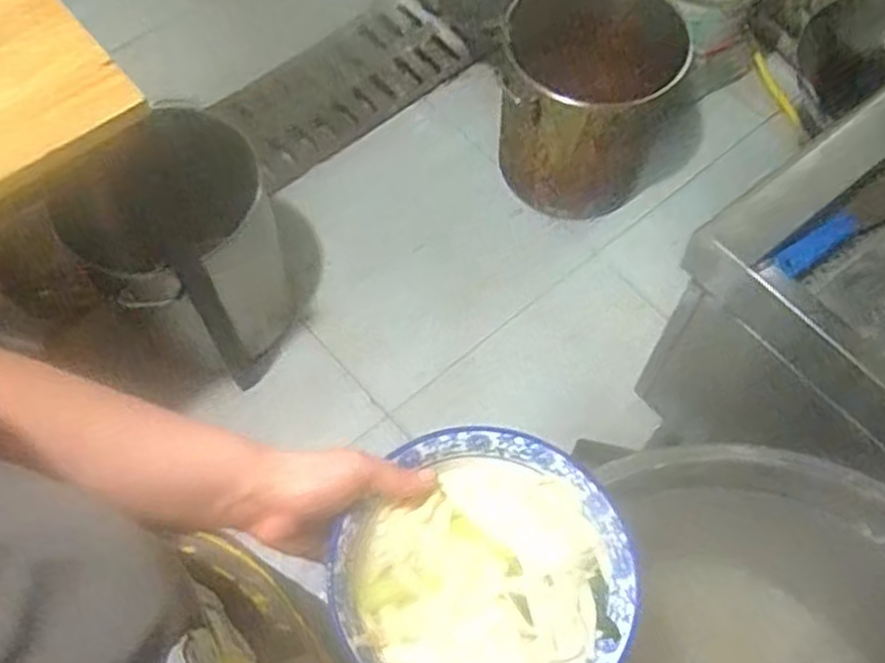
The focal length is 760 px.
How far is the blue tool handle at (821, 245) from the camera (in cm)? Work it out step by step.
Endpoints: (779, 272), (857, 218)
Actual size ≈ 10.1 cm
Apparent size = sqrt((857 - 779)^2 + (272 - 218)^2) = 95 px
Distance from the camera = focal length * actual size / apparent size = 760 * 10.1 / 95 = 80.8 cm
